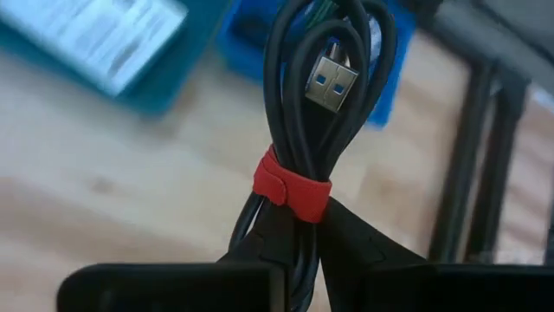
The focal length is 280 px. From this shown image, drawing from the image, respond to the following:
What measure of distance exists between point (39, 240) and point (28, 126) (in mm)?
82

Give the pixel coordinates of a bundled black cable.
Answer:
[331,52]

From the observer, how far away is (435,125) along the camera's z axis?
33.5 centimetres

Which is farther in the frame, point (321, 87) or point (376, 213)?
point (376, 213)

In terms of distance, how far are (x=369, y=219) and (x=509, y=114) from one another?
0.245m

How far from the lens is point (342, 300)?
0.072m

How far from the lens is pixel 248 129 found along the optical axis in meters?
0.256

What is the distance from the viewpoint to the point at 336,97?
0.317 feet

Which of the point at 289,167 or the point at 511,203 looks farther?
the point at 511,203

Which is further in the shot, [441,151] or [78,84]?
[441,151]

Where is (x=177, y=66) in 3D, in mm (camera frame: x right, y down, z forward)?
(-83, -77, 232)

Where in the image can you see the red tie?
(293,198)

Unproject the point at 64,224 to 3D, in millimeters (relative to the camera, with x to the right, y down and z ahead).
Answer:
(-156, 48, 202)

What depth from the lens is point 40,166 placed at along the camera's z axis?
0.201 m

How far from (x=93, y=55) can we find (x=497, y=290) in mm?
251

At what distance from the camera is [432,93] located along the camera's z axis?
338mm

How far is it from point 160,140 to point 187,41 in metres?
0.089

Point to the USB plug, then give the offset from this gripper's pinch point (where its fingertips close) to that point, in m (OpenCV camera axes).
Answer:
(333, 82), offset (0.009, -0.045, -0.013)

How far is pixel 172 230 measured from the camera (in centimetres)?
22.6

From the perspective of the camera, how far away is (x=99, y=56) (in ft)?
0.668
